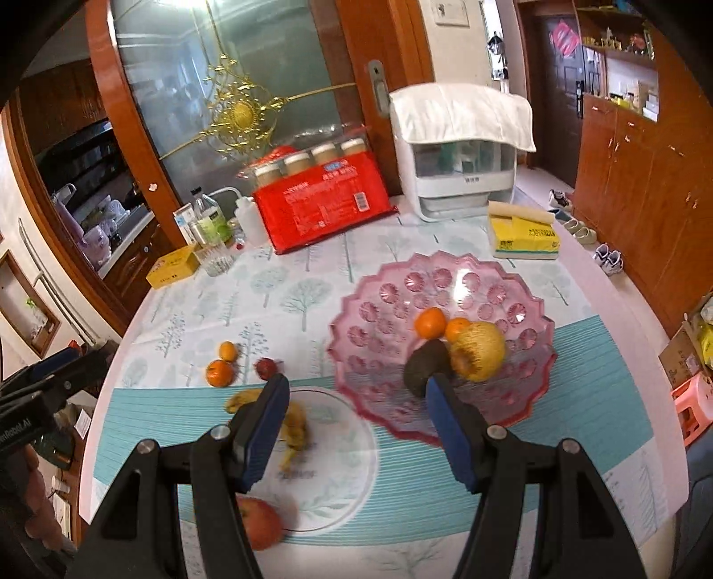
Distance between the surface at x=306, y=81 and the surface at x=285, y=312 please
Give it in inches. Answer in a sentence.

The Euclidean distance from the surface at x=306, y=81 to the surface at x=285, y=312 measures 22.6 inches.

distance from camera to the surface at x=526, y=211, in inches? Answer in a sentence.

The range from the camera to the surface at x=526, y=211 is 16.2 inches.

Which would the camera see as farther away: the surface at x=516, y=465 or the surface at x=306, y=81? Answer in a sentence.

Given the surface at x=516, y=465 and the surface at x=306, y=81, the farther one from the lens is the surface at x=306, y=81.

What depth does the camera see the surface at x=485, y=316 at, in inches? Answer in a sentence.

The surface at x=485, y=316 has a depth from the camera of 14.0 inches.

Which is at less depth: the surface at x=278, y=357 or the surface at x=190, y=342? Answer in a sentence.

Looking at the surface at x=278, y=357 and the surface at x=190, y=342, the camera sits closer to the surface at x=278, y=357.

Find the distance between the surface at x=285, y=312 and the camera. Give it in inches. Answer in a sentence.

Measured from the camera, the surface at x=285, y=312 is 18.6 inches away.

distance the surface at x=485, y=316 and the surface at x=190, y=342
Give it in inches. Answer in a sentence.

From the surface at x=485, y=316 to the surface at x=190, y=342 it is 21.0 inches.

